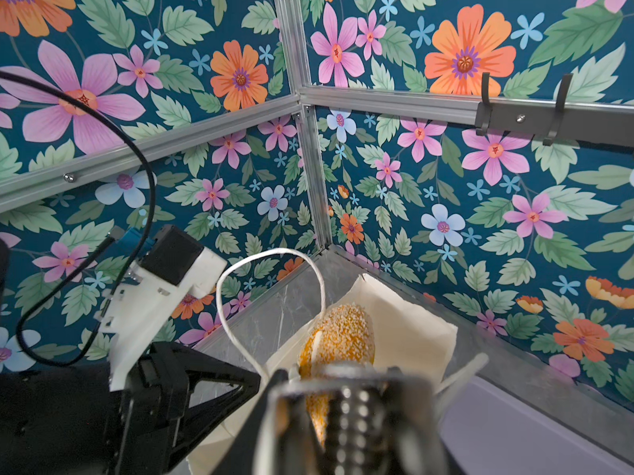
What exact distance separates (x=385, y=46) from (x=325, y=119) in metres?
0.21

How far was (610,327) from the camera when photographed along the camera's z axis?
1.210ft

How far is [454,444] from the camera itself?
39.3cm

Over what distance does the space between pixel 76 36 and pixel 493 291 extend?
2.457ft

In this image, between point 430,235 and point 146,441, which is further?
point 430,235

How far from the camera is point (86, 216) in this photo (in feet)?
1.48

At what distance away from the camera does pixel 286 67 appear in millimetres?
570

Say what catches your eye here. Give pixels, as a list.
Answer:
- cord handle (265, 253)

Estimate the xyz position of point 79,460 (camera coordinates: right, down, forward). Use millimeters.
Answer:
(-117, 103, 145)

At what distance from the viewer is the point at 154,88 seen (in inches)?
17.38

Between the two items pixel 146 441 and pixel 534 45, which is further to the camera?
pixel 534 45

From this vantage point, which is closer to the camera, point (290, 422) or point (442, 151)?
point (290, 422)

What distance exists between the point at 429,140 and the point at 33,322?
698 millimetres

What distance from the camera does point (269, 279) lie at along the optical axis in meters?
0.76

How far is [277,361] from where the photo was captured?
0.28m

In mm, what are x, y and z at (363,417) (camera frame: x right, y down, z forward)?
(13, 46, 74)

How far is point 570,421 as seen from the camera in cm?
38.7

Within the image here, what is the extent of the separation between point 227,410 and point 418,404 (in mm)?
194
